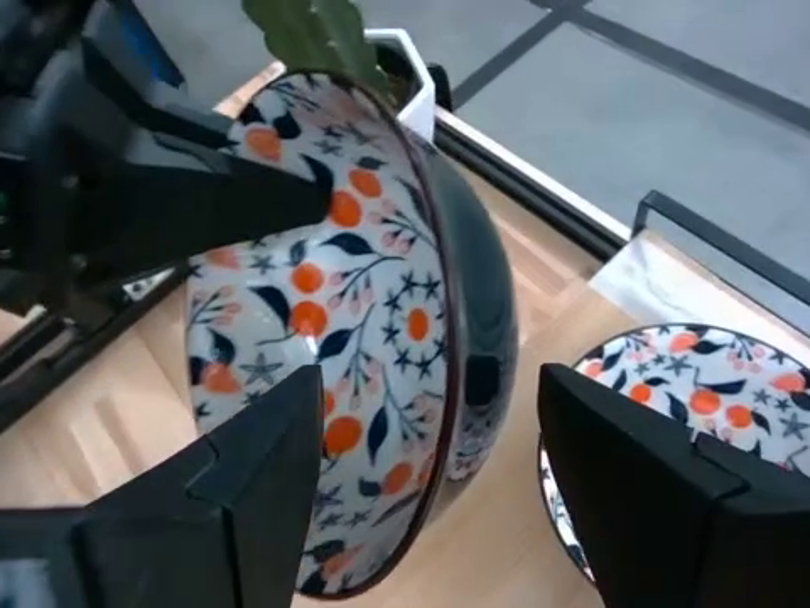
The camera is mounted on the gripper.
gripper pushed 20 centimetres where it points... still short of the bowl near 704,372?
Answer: No
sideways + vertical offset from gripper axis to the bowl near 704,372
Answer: To line the gripper up with the bowl near 704,372 in its own frame, it should move 11.5 centimetres right and 4.8 centimetres down.
